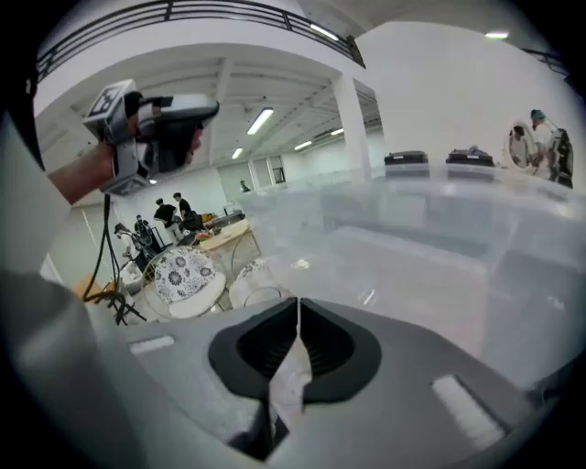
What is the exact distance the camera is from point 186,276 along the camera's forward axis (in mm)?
763

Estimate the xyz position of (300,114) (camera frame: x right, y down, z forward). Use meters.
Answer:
(0.107, -2.795, 2.781)

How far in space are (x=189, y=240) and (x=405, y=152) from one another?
3154 millimetres

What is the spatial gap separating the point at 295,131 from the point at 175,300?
5.629m

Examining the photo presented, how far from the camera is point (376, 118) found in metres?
3.609

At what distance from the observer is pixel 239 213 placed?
3.530 m

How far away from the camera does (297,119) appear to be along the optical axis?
3053 millimetres

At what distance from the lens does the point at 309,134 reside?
4.992 m

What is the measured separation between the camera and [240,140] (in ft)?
12.863

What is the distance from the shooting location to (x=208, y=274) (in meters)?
0.835

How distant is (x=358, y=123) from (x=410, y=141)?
104.3 centimetres

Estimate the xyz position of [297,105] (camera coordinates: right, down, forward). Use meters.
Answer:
(0.018, -2.880, 2.560)

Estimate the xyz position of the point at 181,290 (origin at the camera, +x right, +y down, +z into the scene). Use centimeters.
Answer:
(-72.5, 38.5, 68.4)

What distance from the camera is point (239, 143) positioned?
412.4 cm

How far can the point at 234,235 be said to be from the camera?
1.682 meters
